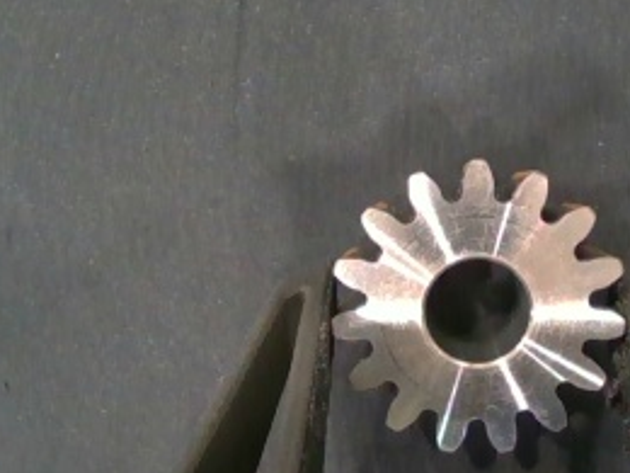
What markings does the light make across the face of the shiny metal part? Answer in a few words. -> Bright streaks radiating from the center
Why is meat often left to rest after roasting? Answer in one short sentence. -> Resting helps the meat keep its juices when it is cut.
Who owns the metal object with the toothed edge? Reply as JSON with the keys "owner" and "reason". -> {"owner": null, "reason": "The photo doesn't show who owns it."}
From this vantage point, how far off is the small silvery metal spur gear at (476, 314) in centimeters? -> 12 cm, roughly.
Say whether the point at (134, 37) sits closer to the lens than the point at (551, 299) does. -> no
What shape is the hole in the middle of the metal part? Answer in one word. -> Round
